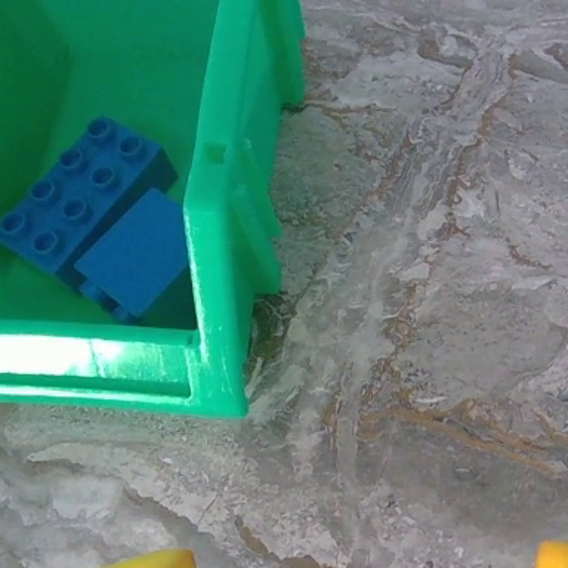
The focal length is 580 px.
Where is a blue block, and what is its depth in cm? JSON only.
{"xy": [113, 163], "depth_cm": 22.0}
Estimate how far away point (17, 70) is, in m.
0.225
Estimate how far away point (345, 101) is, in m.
0.247
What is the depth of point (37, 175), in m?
0.240
